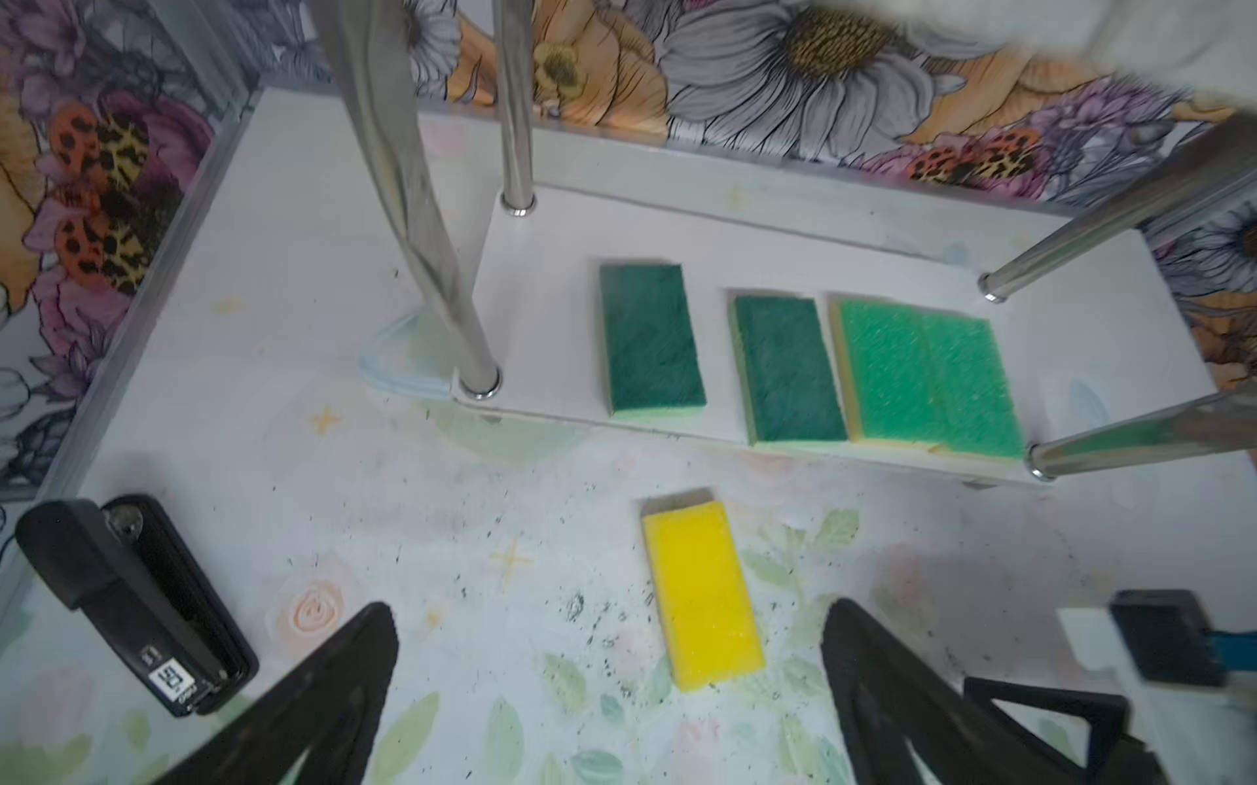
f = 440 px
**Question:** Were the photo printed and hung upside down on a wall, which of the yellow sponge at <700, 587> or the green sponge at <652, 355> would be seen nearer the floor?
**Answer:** The green sponge.

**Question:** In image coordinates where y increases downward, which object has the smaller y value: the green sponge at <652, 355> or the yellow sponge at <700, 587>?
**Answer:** The green sponge.

